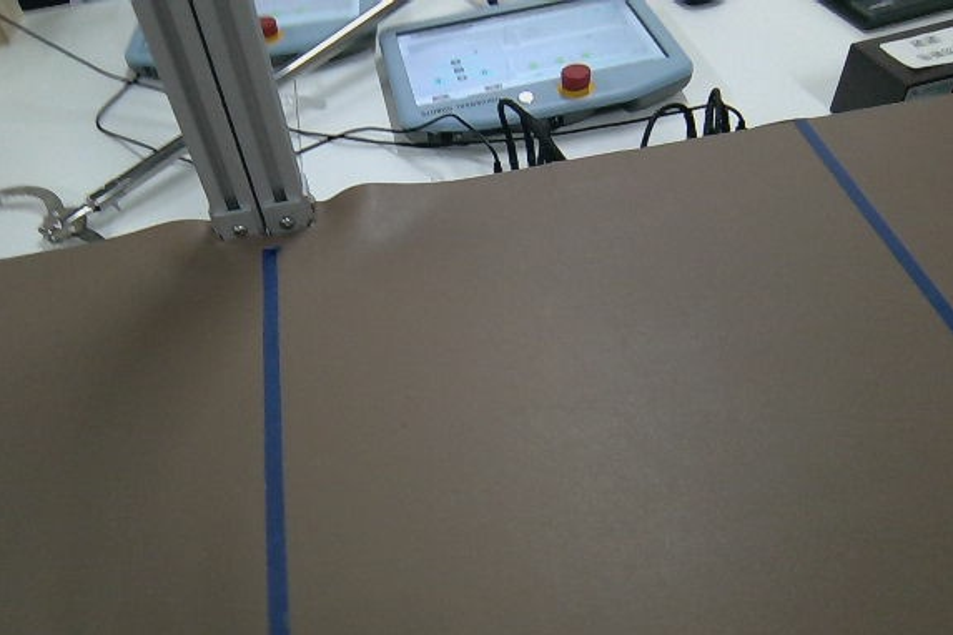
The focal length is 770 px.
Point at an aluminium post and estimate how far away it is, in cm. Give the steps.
Location: (233, 118)
Edges: (179, 126), (278, 97)
Span in pixels = √((278 − 179)² + (126 − 97)²) = 103 px
Physical span ≈ 6.3 cm
Depth = focal length × physical span / span in pixels = 770 × 6.3 / 103 = 47.1 cm
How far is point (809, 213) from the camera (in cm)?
50.9
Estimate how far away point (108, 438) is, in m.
0.445
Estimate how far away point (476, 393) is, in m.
0.443
